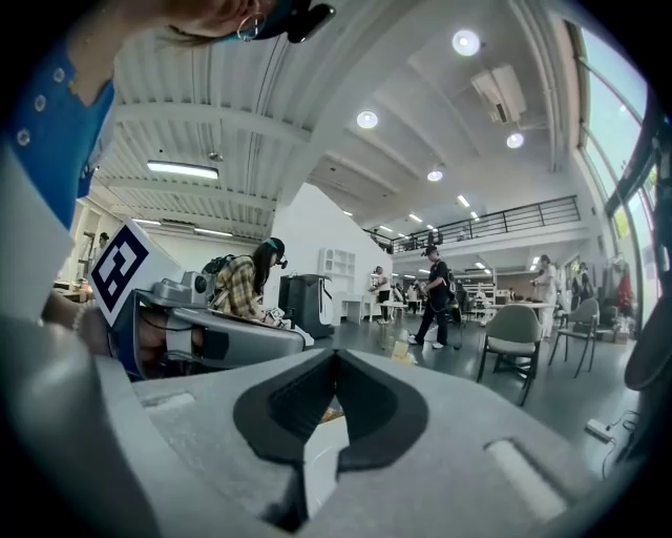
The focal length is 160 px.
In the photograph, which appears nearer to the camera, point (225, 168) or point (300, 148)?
point (300, 148)

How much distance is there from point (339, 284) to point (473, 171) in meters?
6.596

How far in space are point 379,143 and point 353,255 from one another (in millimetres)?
4237

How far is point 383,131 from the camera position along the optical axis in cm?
413.0

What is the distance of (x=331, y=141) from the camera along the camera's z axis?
1.373 m

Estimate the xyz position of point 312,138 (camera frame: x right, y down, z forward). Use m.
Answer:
(-0.283, -1.434, 1.415)

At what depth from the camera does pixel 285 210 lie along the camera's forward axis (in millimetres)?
2841

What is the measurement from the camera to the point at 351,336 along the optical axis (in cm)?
276.1

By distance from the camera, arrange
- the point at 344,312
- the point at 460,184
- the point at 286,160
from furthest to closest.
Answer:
1. the point at 460,184
2. the point at 344,312
3. the point at 286,160

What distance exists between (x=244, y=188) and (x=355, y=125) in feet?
13.568

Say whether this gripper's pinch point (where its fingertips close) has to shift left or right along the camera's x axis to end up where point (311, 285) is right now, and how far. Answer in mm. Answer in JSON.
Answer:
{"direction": "left", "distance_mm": 420}

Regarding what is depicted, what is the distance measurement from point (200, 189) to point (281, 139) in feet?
7.444

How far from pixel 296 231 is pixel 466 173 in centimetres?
672.5

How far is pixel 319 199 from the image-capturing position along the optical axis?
4099 mm

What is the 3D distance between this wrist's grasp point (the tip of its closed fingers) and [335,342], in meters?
2.549

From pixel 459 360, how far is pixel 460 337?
1.323 metres

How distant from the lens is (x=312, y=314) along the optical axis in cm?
242.0

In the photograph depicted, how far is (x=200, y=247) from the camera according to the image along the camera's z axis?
12.935ft

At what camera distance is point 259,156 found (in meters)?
1.816

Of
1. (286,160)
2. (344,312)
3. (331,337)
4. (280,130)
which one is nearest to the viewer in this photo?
(280,130)

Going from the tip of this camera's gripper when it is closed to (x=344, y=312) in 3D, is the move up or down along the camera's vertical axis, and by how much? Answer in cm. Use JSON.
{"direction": "down", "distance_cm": 111.3}

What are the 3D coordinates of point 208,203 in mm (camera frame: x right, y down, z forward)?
(-3133, -1611, 3015)

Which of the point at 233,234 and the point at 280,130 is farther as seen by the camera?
the point at 233,234

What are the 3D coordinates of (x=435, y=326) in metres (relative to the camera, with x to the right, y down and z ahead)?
(2.629, 1.527, 3.778)

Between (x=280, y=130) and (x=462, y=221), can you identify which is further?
(x=462, y=221)

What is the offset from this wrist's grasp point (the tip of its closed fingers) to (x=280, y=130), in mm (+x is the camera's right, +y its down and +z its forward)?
(-610, -1548, 1210)

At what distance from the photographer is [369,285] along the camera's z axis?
15.658 ft
